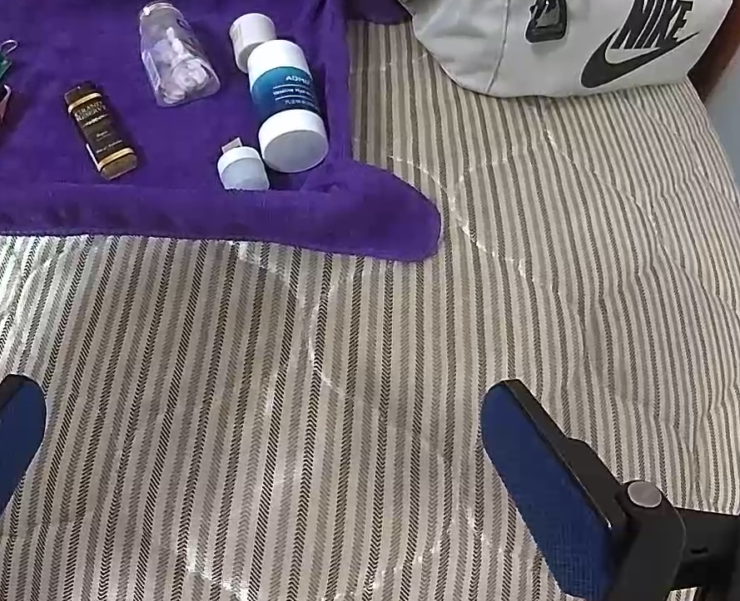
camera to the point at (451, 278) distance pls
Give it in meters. 0.265 m
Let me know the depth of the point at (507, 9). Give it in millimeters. 258 mm
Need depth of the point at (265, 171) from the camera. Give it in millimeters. 265 mm
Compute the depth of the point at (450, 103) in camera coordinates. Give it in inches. 12.7 in
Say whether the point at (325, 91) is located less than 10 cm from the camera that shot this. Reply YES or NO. NO
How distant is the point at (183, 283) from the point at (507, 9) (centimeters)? 23.9 cm
